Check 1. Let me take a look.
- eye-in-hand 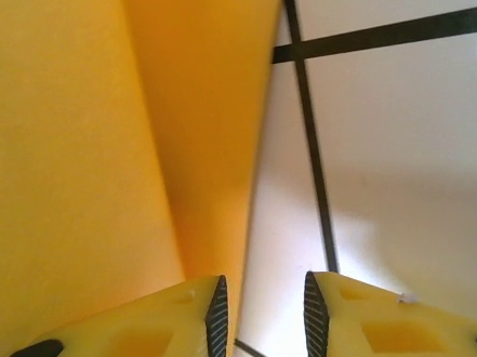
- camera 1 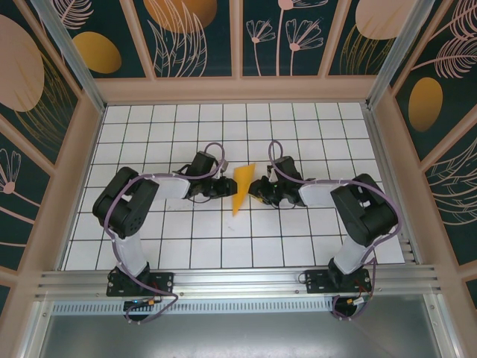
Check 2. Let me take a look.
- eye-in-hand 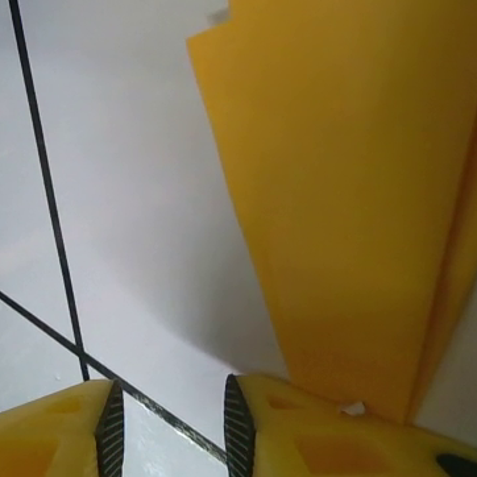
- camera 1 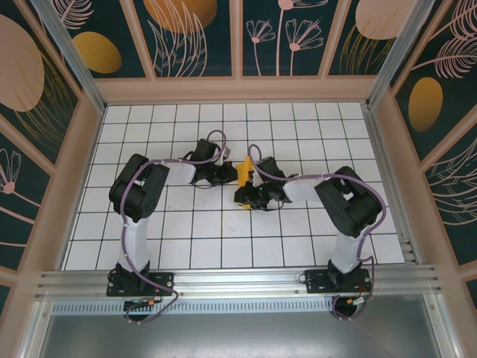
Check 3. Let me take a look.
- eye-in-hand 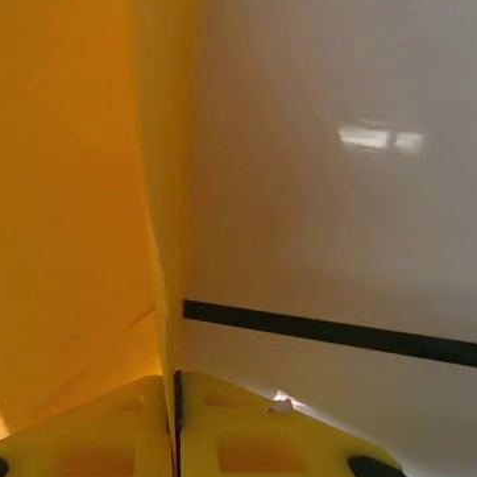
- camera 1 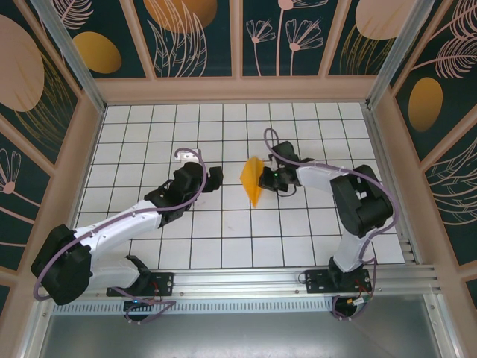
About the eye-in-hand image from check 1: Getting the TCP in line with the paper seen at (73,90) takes 41 millimetres to the left and 41 millimetres up.
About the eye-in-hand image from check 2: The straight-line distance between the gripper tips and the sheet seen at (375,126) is 60 millimetres.
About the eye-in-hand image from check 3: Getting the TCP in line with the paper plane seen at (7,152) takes 36 millimetres to the left and 33 millimetres up.
